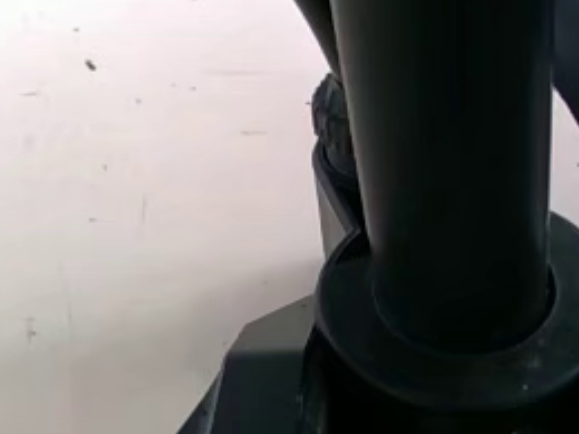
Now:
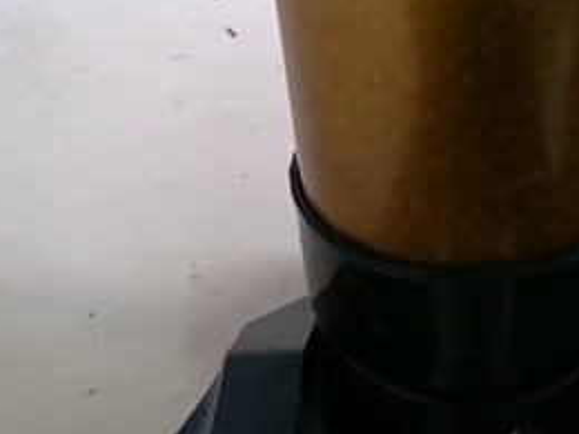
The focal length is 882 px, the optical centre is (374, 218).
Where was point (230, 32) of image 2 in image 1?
[89, 64]
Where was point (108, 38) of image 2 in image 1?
out of view
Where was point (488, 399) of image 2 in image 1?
on the gripper
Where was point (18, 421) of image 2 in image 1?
out of view
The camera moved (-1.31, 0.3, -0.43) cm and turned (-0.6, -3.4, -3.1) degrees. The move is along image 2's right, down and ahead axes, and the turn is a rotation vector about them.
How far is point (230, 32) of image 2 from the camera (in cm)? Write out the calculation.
Match in image 1: (89, 64)
Lens distortion: small
With the camera's turn undone = (89, 64) rotated by (0.6, 3.4, 3.1) degrees = (154, 44)
Disparity in x = 154 - 230 = -76 px
Pixels from centre = 154 - 374 = -220 px
Depth = (focal length · move right - pixels from centre · move ahead) / disparity = (882 · (-1.31) - (-220) · (-0.43)) / (-76) = (-1155.42 - 94.6) / (-76) = -1250.02 / (-76) = 16.4 cm
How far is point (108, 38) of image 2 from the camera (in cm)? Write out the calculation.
Match in image 1: out of view, so can't triangulate
Depth ≈ 15.7 cm
